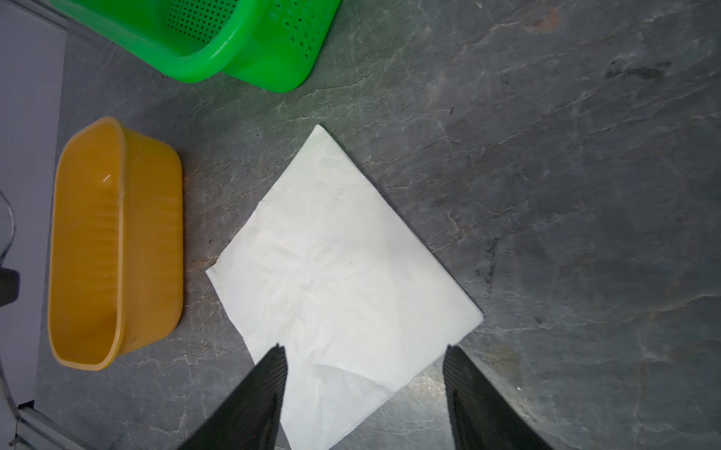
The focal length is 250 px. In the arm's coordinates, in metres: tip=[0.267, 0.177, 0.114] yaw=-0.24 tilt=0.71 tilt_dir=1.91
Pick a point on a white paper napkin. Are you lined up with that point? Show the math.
White paper napkin: pixel (329, 282)
Spot straight below the gripper: (419, 304)
Gap right in the picture ≈ -0.077 m
Gap up in the picture ≈ 0.011 m
Picture right, in the arm's axes = (cos(yaw), sin(yaw)) = (cos(-0.24), sin(-0.24)) = (0.971, -0.238)
Picture up, in the arm's axes = (-sin(yaw), cos(yaw)) = (0.238, 0.971)
Move = gap right × picture right + gap up × picture up = -0.077 × (0.971, -0.238) + 0.011 × (0.238, 0.971) = (-0.072, 0.029) m
Target = tip + move = (0.267, 0.177) + (-0.072, 0.029) = (0.195, 0.206) m
Length of the move = √((-0.072)² + 0.029²) = 0.078 m
Lined up (within 0.02 m)? 0.078 ≥ 0.02, so no
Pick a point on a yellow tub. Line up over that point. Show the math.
Yellow tub: pixel (126, 319)
Spot straight below the gripper: (419, 304)
Gap right in the picture ≈ -0.261 m
Gap up in the picture ≈ -0.024 m
Picture right, in the arm's axes = (cos(yaw), sin(yaw)) = (cos(-0.24), sin(-0.24)) = (0.971, -0.238)
Picture up, in the arm's axes = (-sin(yaw), cos(yaw)) = (0.238, 0.971)
Move = gap right × picture right + gap up × picture up = -0.261 × (0.971, -0.238) + (-0.024) × (0.238, 0.971) = (-0.259, 0.039) m
Target = tip + move = (0.267, 0.177) + (-0.259, 0.039) = (0.008, 0.216) m
Length of the move = √((-0.259)² + 0.039²) = 0.262 m
Already lined up (within 0.02 m)? 0.262 ≥ 0.02, so no
